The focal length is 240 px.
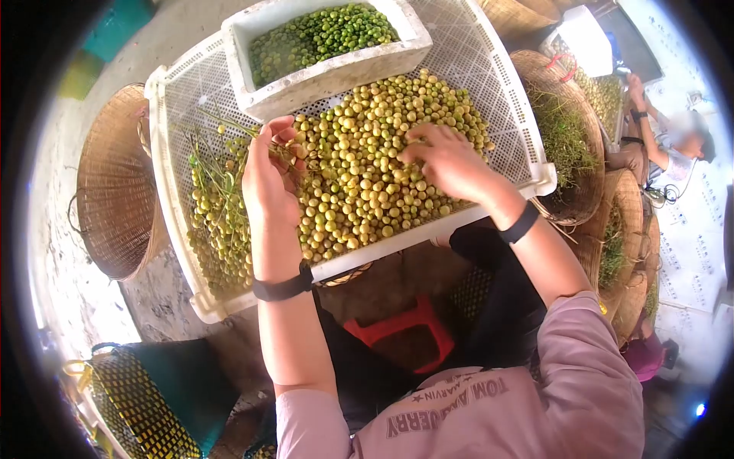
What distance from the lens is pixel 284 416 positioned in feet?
0.685

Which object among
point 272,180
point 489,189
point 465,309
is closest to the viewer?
point 272,180

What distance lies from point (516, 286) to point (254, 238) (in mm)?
584

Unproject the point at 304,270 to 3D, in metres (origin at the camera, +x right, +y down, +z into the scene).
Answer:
(-0.097, 0.037, 0.265)

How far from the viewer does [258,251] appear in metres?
0.222

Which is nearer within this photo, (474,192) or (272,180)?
(272,180)

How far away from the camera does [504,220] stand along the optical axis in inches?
11.40

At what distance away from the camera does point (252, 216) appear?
0.702 ft

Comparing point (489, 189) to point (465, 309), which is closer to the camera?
point (489, 189)

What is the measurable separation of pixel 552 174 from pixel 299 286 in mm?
532

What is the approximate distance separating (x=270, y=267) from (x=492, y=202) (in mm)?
282

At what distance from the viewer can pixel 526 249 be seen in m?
0.288

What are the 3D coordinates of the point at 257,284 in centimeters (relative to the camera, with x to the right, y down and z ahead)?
(-14.6, 5.2, 23.4)

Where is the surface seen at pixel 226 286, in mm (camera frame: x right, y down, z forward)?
(-317, 94, 381)

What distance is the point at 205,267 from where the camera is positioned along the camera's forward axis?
0.373 metres

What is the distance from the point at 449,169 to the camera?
0.308 metres

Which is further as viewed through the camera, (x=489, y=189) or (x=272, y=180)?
(x=489, y=189)

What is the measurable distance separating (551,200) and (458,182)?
598mm

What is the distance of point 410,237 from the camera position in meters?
0.404

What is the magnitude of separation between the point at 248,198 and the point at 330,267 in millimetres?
201

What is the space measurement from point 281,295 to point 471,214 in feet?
1.114

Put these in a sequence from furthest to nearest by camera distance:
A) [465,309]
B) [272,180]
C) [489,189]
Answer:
[465,309] > [489,189] > [272,180]

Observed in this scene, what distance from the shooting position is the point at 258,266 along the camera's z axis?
22.6 cm
